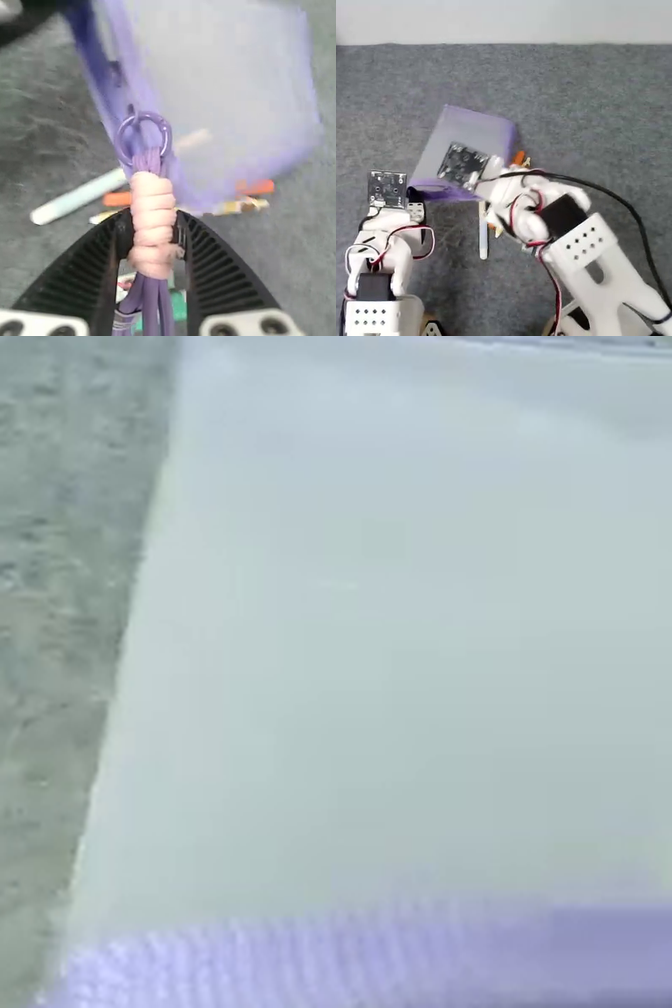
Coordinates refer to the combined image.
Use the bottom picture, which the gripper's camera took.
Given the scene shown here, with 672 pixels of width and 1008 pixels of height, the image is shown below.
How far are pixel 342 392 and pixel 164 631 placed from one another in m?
0.06

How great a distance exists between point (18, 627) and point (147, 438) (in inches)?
2.07

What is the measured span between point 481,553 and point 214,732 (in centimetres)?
5.5

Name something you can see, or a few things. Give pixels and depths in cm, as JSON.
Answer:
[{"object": "pouch", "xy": [622, 668], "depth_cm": 24.0}]

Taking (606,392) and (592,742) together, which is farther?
(606,392)

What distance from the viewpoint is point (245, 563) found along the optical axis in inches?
10.00

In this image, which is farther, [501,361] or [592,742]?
[501,361]

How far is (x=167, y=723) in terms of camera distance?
9.30 inches

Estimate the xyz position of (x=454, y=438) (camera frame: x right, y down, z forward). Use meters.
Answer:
(0.020, -0.040, 0.278)

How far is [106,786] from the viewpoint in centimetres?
23.9

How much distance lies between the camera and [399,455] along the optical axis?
273 mm

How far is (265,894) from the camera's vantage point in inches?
8.31

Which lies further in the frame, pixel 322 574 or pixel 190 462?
pixel 190 462

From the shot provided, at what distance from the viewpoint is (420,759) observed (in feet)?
0.74

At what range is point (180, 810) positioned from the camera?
8.78 inches

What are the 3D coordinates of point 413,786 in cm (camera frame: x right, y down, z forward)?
(1.1, 1.7, 22.3)

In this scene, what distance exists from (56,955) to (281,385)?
0.410 feet

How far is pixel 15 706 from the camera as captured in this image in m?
0.26
